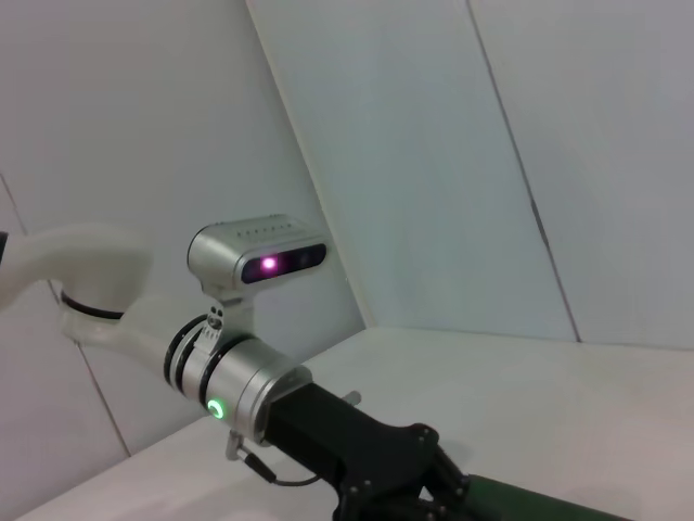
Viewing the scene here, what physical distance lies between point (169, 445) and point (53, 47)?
537 millimetres

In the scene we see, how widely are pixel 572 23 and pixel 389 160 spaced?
1.045 ft

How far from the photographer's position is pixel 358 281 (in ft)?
3.467

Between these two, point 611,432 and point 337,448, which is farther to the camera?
point 611,432

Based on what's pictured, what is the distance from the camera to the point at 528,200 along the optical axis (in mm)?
749

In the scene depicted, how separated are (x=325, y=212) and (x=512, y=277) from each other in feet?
1.168

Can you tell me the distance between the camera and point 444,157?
82.0 cm

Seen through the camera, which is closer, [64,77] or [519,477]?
[519,477]

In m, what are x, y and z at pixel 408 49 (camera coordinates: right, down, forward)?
(0.065, -0.258, 0.800)

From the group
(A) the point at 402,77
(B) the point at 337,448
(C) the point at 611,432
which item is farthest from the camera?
(A) the point at 402,77

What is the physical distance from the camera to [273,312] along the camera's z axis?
3.303 feet

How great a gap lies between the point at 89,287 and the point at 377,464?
270mm

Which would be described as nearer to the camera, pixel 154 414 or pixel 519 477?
pixel 519 477

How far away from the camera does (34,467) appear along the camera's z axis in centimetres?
83.2

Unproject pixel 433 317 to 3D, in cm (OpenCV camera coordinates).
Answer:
(11.4, 8.0, 95.0)

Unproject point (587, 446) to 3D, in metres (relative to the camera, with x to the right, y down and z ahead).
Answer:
(0.197, 0.157, 0.562)

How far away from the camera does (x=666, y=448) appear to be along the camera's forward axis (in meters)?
0.527

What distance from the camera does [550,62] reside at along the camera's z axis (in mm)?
667

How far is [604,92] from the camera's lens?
63.6cm

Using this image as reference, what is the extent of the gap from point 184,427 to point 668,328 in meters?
0.634

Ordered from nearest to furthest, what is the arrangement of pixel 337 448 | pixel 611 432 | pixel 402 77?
1. pixel 337 448
2. pixel 611 432
3. pixel 402 77

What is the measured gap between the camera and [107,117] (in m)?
0.881

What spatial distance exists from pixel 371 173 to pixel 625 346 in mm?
409
